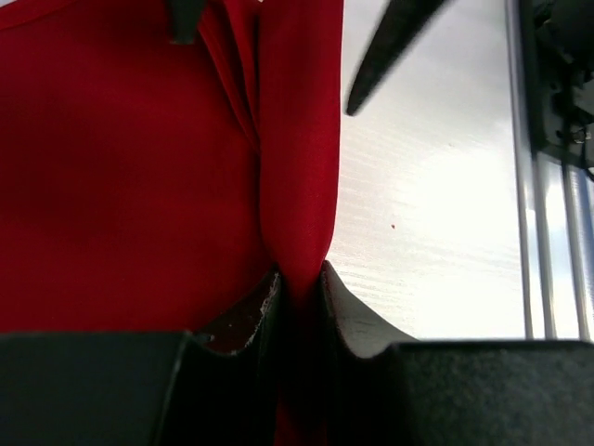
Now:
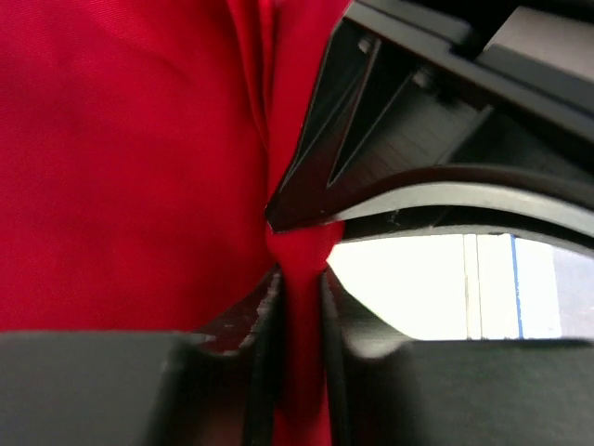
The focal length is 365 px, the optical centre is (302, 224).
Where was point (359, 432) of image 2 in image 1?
on the gripper
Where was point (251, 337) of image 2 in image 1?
on the gripper
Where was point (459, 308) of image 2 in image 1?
[516, 327]
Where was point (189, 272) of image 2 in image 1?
[204, 273]
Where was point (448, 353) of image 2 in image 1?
on the gripper
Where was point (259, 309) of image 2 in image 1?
on the gripper
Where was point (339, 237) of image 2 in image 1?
moved
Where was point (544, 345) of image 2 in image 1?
on the gripper
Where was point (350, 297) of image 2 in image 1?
on the gripper
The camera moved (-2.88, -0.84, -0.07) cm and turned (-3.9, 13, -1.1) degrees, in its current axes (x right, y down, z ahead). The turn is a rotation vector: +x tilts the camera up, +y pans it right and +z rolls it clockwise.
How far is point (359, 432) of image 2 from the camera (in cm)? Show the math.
Same point in image 1: it moves with the camera, so can't triangulate
Depth by eye: about 6.0 cm
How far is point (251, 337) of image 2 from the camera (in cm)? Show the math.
Same point in image 1: it moves with the camera, so can't triangulate
Depth by eye: about 7.9 cm
